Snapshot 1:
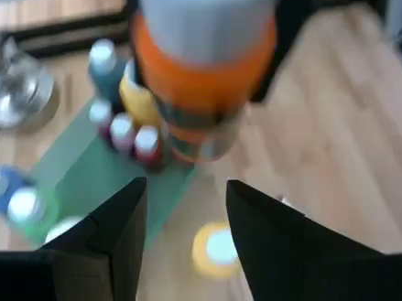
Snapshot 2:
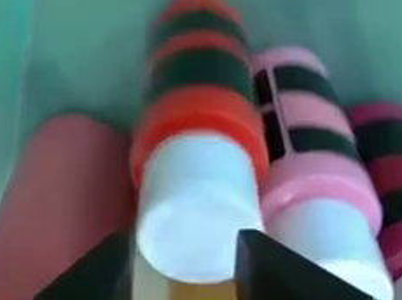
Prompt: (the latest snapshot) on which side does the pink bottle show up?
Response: right

